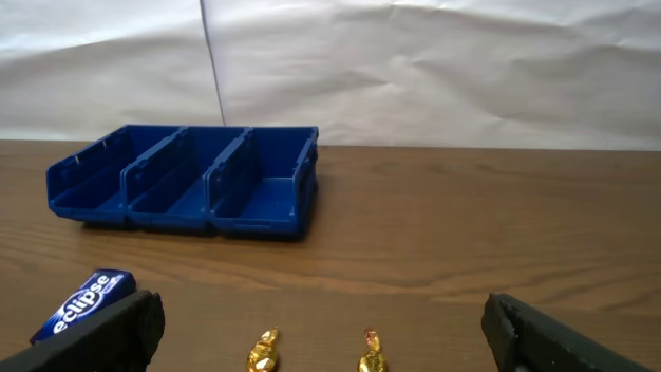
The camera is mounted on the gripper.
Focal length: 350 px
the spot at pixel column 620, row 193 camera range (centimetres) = 46.5
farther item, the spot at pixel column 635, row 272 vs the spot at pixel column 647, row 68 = spot at pixel column 647, row 68
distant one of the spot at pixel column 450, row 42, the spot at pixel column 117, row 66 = spot at pixel column 117, row 66
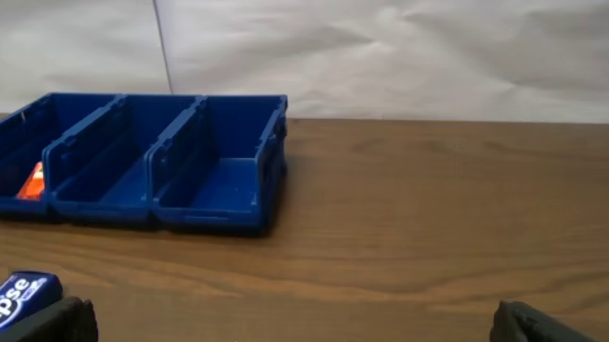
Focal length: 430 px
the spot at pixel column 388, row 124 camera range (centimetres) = 60.4
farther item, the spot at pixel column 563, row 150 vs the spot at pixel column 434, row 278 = spot at pixel column 563, row 150
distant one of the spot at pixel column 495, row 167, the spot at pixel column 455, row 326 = spot at pixel column 495, row 167
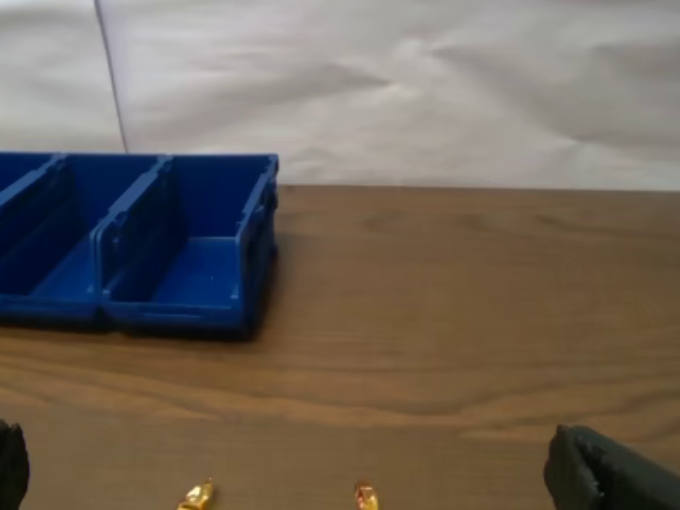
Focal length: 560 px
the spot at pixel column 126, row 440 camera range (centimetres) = 31.1
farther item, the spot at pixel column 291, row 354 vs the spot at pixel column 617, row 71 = spot at pixel column 617, row 71
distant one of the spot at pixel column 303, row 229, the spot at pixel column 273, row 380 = spot at pixel column 303, row 229
